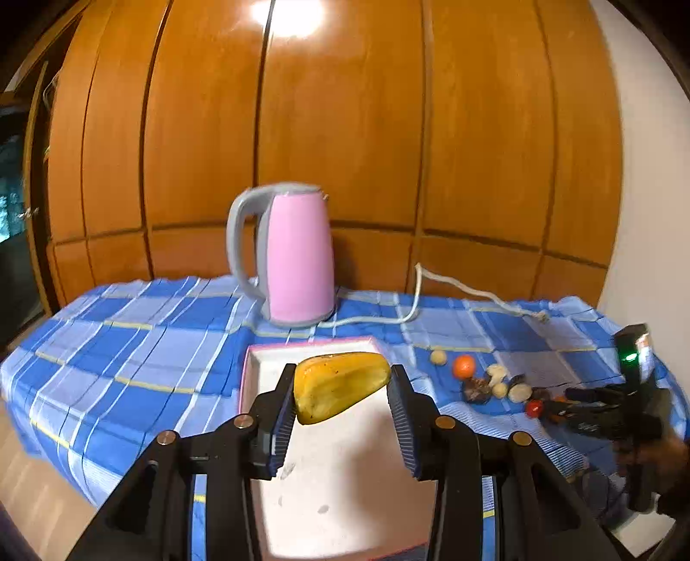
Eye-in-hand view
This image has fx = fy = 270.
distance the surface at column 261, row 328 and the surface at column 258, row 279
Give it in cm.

about 8.7 cm

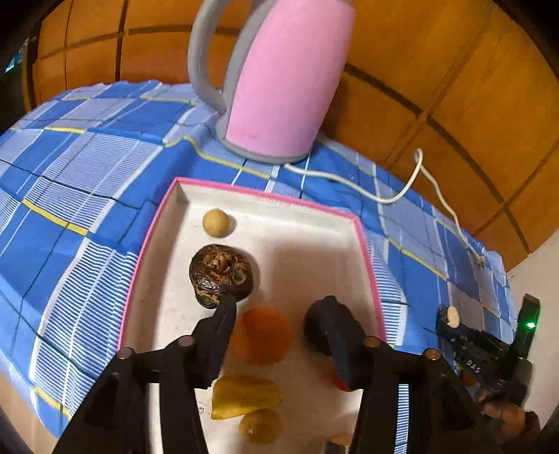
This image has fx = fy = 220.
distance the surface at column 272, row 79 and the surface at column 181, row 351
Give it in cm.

about 23.8 cm

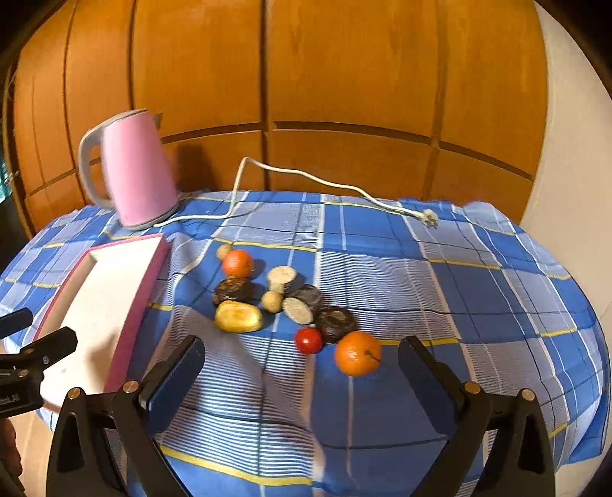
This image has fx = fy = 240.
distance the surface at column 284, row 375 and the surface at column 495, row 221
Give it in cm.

about 62.0 cm

